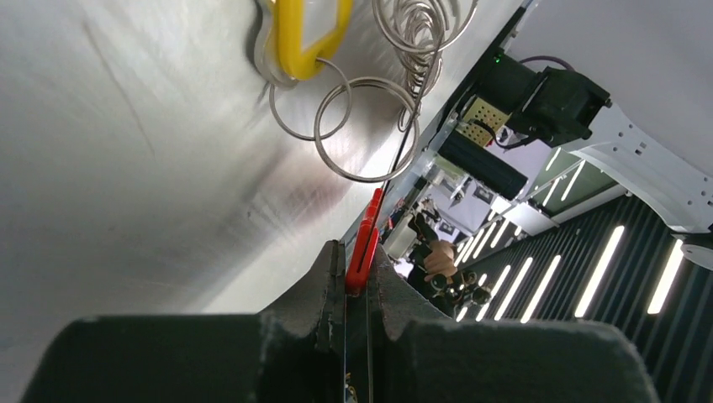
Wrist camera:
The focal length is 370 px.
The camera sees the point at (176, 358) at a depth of 1.3 inches.
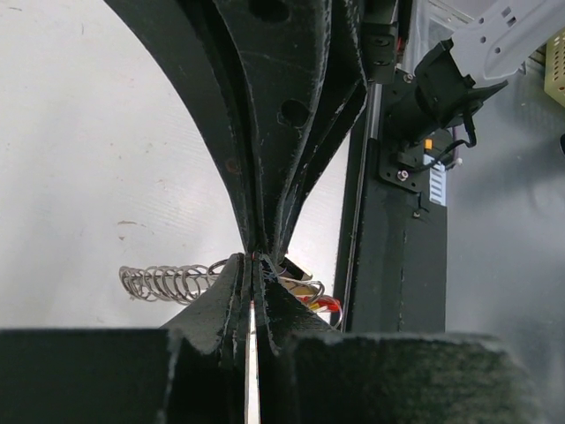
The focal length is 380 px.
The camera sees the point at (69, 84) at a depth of 15.3 inches.
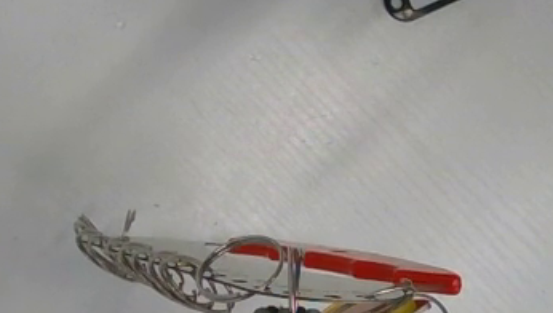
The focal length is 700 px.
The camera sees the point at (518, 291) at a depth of 13.8 inches.
